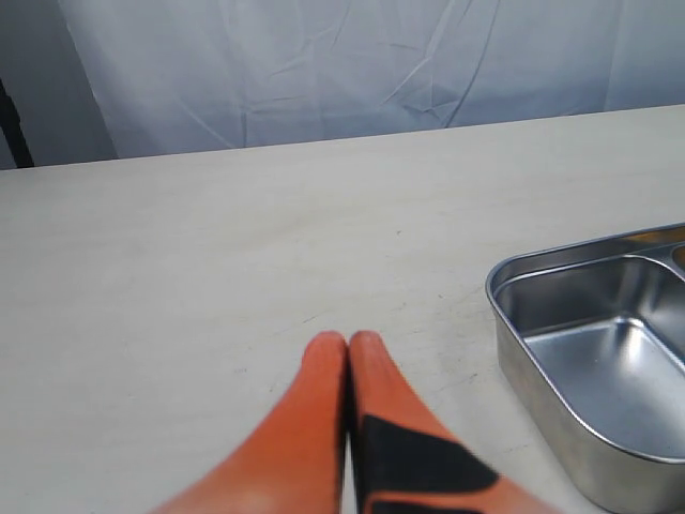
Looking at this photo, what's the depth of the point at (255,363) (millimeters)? 360 mm
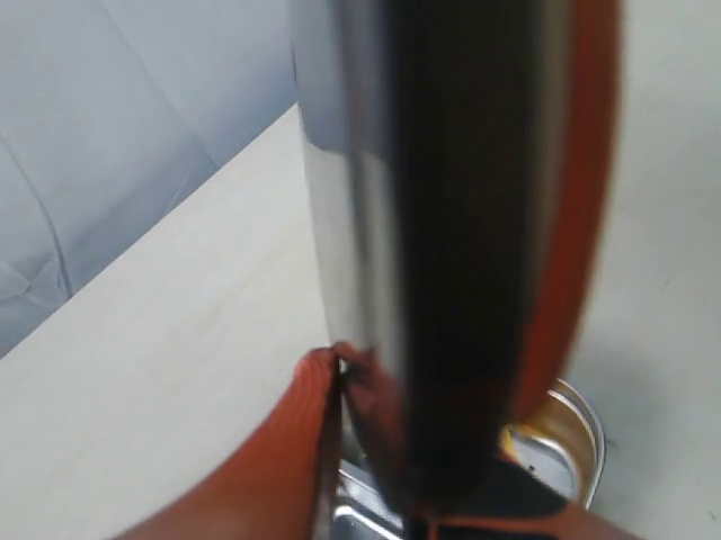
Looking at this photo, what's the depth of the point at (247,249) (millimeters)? 518 mm
